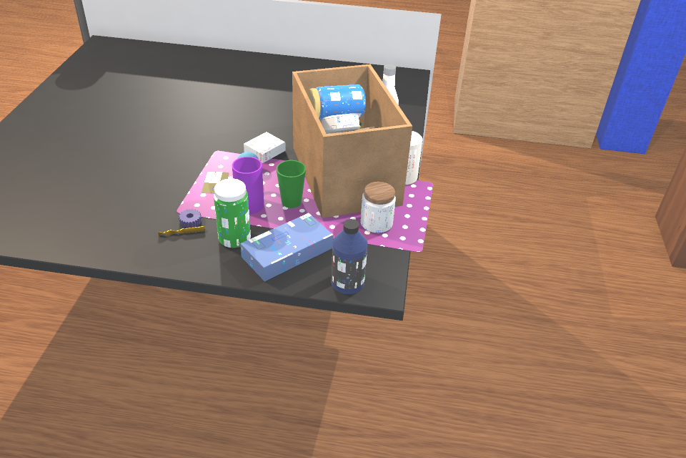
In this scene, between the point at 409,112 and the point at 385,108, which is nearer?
the point at 385,108

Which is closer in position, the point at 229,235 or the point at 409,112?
the point at 229,235

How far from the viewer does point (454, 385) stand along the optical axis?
1922mm

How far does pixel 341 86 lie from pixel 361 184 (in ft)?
0.85

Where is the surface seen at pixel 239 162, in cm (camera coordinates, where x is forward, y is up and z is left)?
(149.2, 15.2, 23.5)

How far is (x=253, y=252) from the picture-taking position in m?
1.36

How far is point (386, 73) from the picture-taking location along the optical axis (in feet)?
5.28

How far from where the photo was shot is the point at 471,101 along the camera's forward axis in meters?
2.87

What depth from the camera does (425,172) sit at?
2.74 m

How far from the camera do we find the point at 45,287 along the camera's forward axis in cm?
216.0

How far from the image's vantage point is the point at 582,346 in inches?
80.89

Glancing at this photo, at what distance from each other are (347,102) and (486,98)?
57.04 inches

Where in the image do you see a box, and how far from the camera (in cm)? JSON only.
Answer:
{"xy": [265, 147], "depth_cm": 168.3}

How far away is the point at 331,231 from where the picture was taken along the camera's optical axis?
4.862 ft

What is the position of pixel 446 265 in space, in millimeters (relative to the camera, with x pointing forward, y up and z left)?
(2311, -130, -367)

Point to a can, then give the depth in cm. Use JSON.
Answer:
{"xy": [340, 123], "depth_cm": 146.0}

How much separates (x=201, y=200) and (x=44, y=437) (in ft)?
2.62

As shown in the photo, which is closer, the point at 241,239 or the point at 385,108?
the point at 241,239

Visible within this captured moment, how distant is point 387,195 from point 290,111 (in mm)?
575
